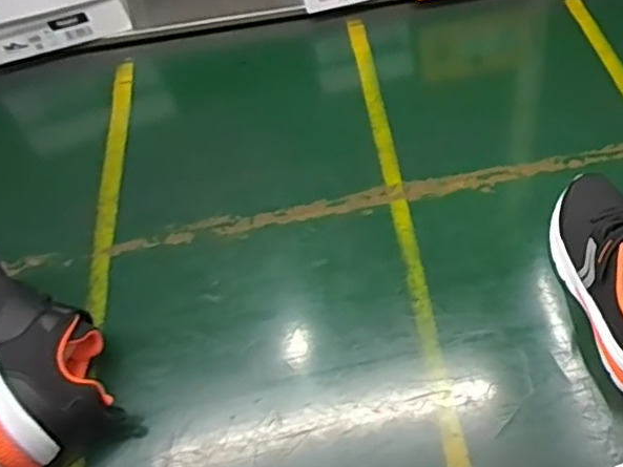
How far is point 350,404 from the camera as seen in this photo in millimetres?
597

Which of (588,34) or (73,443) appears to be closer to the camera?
(73,443)

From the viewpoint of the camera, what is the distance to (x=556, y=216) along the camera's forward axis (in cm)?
65.3

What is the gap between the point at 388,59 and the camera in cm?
102.4

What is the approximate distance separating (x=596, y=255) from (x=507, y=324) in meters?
0.120

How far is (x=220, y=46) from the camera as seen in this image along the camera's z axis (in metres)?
1.027

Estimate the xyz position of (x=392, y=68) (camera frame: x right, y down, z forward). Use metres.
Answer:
(0.144, -0.284, 1.039)

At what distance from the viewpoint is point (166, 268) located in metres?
0.747

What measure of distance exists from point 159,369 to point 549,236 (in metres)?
0.436

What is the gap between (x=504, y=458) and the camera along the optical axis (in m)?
0.531

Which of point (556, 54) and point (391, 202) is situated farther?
point (556, 54)

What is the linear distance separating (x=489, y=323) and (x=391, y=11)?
567mm

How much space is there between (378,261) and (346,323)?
0.082 metres

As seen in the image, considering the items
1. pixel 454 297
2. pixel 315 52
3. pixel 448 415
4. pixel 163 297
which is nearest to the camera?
pixel 448 415

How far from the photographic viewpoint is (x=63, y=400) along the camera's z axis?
615mm

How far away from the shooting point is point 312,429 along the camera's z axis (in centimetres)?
59.0

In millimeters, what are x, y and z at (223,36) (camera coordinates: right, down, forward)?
(-129, -314, 1019)

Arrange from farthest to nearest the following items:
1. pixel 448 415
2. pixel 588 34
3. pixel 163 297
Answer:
1. pixel 588 34
2. pixel 163 297
3. pixel 448 415

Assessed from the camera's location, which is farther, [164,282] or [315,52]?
[315,52]

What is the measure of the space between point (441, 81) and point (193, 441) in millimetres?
741

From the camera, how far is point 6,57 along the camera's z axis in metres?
1.010

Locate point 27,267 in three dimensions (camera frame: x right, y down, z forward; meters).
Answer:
(-0.312, 0.038, 0.788)

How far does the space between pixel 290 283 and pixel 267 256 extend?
0.050 meters
